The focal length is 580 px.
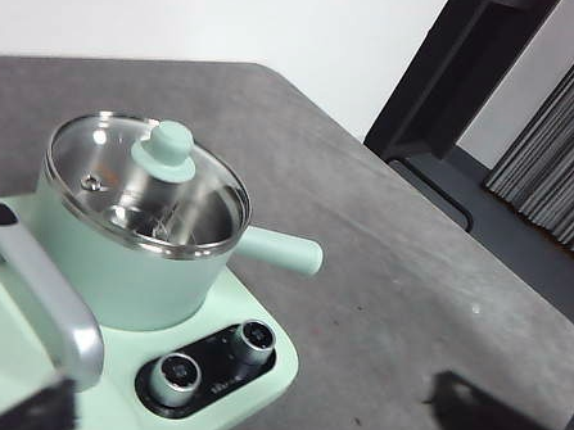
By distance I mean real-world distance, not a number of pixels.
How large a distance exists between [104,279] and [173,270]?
0.157 feet

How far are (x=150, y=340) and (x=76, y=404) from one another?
0.109 metres

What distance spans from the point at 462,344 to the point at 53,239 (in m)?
0.523

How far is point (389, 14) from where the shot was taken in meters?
1.387

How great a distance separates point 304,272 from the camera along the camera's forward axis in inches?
19.98

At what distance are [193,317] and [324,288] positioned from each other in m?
0.247

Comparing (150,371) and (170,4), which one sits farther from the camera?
(170,4)

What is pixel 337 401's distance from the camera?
0.552 metres

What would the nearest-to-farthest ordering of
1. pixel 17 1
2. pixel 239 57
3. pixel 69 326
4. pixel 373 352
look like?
pixel 69 326, pixel 373 352, pixel 17 1, pixel 239 57

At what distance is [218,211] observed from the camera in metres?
0.483

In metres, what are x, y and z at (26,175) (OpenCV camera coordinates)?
(-0.267, -0.041, 0.591)

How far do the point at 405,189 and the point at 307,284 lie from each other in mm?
403

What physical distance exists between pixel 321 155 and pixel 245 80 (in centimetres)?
22.4

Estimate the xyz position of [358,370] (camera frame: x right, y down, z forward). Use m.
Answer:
(0.074, 0.161, 0.599)

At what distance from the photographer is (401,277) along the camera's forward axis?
782mm

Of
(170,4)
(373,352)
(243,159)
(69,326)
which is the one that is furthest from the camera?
(170,4)

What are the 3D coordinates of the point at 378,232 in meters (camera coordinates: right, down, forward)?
(0.131, 0.026, 0.848)

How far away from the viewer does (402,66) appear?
1.611 metres

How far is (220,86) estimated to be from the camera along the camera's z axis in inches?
38.91

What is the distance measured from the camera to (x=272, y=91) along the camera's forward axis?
3.554ft

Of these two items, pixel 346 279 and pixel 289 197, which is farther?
pixel 289 197

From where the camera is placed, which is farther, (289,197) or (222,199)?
(289,197)

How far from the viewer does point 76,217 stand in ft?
1.236
